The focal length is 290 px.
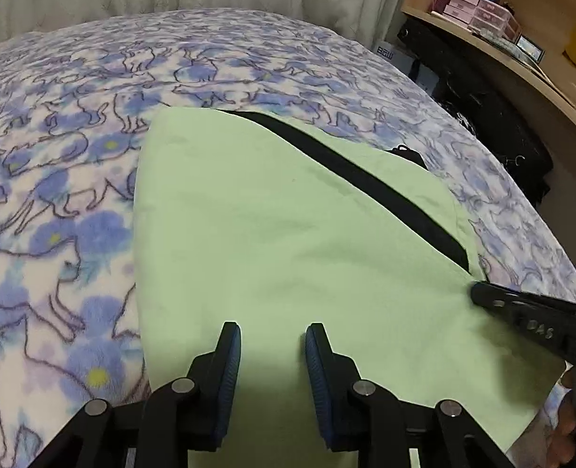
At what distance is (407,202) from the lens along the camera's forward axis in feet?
0.781

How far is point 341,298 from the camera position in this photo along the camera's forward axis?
0.146 metres

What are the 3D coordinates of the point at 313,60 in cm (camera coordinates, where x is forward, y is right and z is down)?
(54.1, 5.8, -37.3)

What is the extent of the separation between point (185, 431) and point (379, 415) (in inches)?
1.98

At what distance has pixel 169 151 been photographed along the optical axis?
0.175 meters

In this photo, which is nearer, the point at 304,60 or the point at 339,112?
the point at 339,112

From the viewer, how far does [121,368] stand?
5.10 inches

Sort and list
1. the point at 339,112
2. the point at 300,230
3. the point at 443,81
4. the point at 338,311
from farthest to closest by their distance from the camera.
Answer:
the point at 443,81, the point at 339,112, the point at 300,230, the point at 338,311

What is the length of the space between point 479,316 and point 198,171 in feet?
0.758

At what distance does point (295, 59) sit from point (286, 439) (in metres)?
0.607

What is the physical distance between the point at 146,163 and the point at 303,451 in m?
0.185

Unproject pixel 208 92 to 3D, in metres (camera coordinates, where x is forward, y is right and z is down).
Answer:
(0.347, -0.103, -0.192)

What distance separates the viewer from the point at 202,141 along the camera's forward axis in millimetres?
187

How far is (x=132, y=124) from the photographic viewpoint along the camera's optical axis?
0.268m

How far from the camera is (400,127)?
0.435m

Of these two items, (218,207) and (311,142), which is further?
(311,142)

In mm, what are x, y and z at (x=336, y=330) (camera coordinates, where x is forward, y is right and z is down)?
(132, 23, 45)

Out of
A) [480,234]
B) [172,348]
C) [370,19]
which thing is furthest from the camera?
[370,19]

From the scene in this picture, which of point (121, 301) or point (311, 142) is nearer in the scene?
point (121, 301)

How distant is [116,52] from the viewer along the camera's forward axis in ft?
1.269

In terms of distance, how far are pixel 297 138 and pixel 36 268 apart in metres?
0.227

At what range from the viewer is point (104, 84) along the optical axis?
1.035 ft

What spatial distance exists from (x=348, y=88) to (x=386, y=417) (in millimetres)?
537
